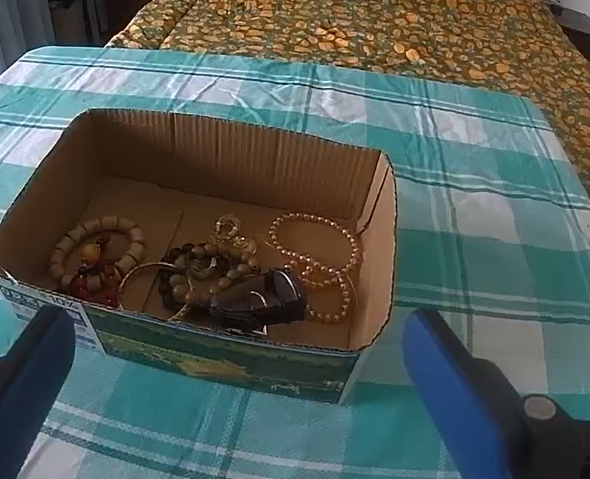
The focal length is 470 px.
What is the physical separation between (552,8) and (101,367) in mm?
2699

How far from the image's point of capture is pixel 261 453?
314 mm

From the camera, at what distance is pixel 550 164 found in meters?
0.581

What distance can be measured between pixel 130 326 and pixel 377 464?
0.664 ft

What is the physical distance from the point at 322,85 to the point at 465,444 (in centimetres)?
62.3

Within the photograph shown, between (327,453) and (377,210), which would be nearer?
(327,453)

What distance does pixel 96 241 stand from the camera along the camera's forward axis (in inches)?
16.31

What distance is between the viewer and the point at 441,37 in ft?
5.072

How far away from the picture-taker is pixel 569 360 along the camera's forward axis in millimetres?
378

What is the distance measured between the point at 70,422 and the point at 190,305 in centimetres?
13.6

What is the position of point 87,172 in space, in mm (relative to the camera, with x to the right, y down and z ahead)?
(-208, -64, 436)

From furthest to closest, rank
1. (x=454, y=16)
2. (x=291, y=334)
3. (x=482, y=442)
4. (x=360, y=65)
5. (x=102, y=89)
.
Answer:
(x=454, y=16) → (x=360, y=65) → (x=102, y=89) → (x=291, y=334) → (x=482, y=442)

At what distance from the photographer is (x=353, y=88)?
2.165ft

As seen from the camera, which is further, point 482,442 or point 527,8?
point 527,8

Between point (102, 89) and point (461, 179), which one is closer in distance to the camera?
point (461, 179)

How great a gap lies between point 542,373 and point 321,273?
0.226 meters

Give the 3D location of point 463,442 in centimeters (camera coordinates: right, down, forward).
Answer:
(3.9, 4.7, 9.6)

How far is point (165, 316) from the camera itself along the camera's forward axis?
1.238 feet

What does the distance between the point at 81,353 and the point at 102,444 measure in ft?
0.266

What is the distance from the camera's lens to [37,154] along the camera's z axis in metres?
0.496

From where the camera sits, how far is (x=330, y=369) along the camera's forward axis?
0.301 m

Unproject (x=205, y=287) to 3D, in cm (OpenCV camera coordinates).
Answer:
(-7.6, 4.2, 39.7)

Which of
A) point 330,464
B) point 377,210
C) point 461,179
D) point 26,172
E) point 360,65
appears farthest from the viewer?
point 360,65
